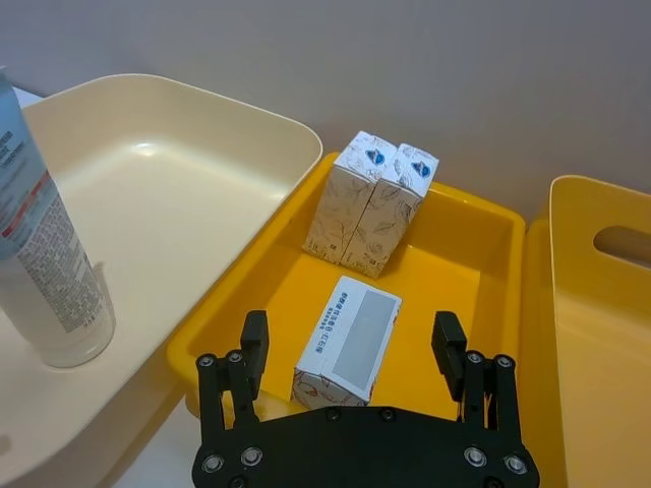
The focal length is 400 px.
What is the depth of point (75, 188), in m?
0.386
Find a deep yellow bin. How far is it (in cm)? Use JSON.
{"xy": [458, 259], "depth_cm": 37.6}
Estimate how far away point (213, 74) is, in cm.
38.9
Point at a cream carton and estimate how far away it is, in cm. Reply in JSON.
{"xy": [358, 168], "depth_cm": 29.1}
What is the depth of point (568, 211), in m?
0.318
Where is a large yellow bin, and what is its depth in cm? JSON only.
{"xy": [584, 371], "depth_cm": 31.9}
